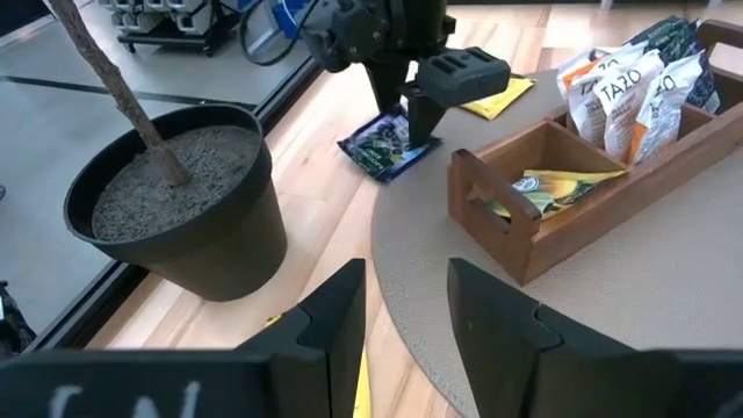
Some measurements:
Operator: If you set aside whichever of the tea packet located at column 658, row 116 and the dark packet located at column 377, row 145 is farther from the camera, is the tea packet located at column 658, row 116 what remains?
Robot: Yes
Operator: If the dark packet located at column 377, row 145 were mistakenly moved to exactly where the tea packet located at column 658, row 116 is, would it shift to the right or left?
Robot: Right
Operator: To make 'the tea packet located at column 658, row 116 is ___ the camera than the dark packet located at column 377, row 145' true, which would you put in the blank, farther from or closer to?
Robot: Closer to
Operator: Suppose each object is pasted where the other one was. Is the dark packet located at column 377, row 145 now to the left or right of the tea packet located at column 658, row 116?
Robot: Right
